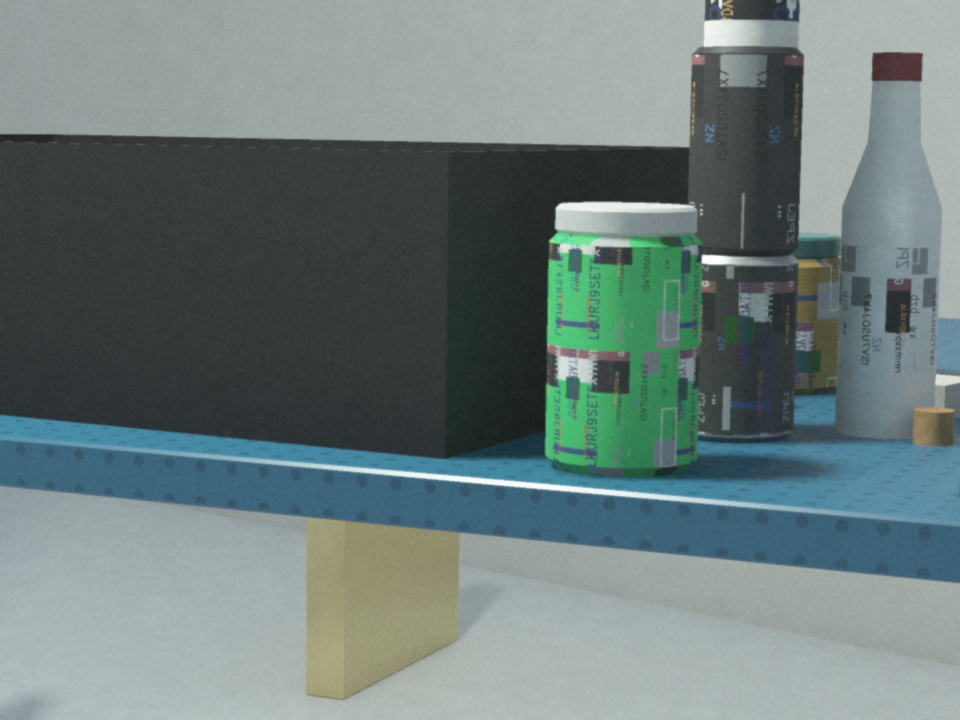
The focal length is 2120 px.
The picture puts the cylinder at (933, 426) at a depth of 1.25 m.
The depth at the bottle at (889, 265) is 1.26 m.
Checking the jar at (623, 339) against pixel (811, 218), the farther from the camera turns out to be pixel (811, 218).
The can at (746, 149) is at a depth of 1.23 m.
